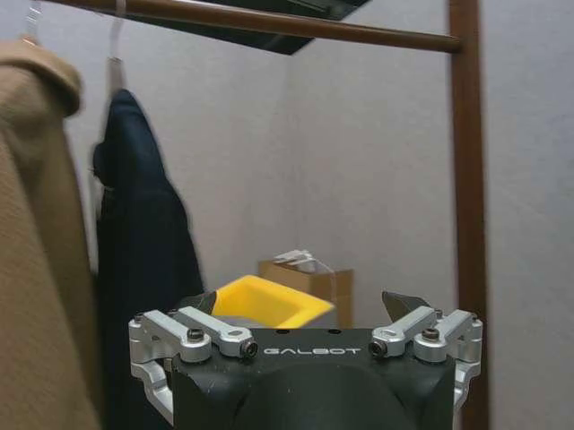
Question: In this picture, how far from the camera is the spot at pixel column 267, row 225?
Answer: 1.205 metres

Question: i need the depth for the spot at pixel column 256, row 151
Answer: 1.162 metres

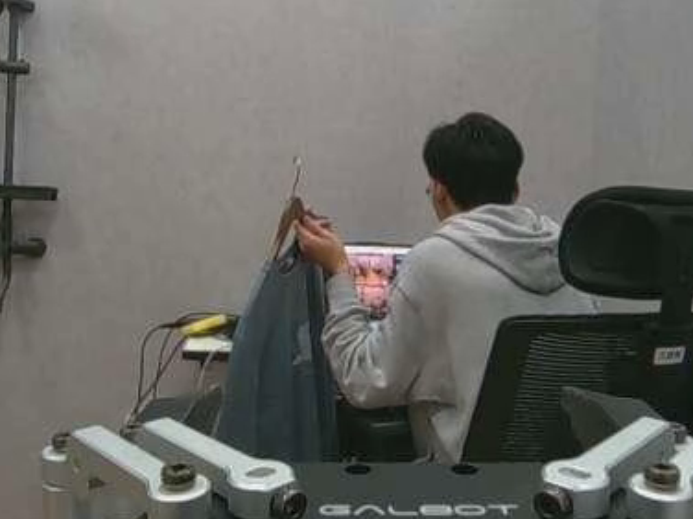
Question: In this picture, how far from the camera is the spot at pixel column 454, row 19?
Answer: 2.103 metres

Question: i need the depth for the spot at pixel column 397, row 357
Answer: 1.210 metres

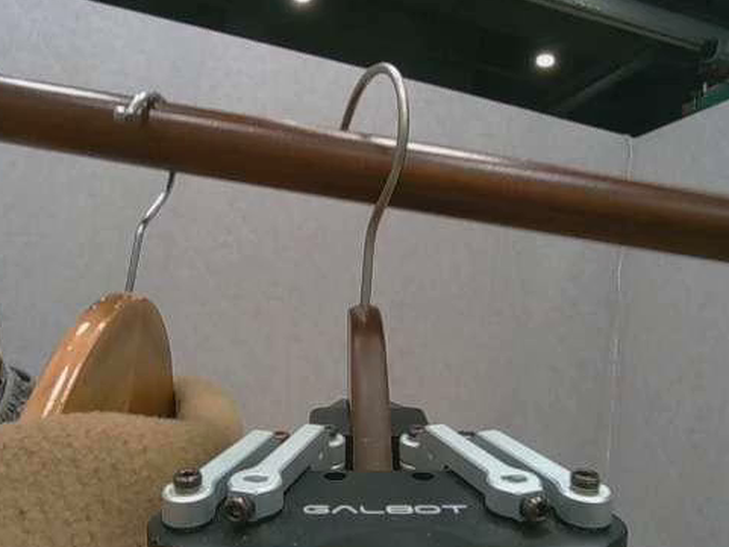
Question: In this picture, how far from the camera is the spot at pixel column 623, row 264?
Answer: 0.903 metres

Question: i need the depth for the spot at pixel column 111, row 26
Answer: 0.732 metres

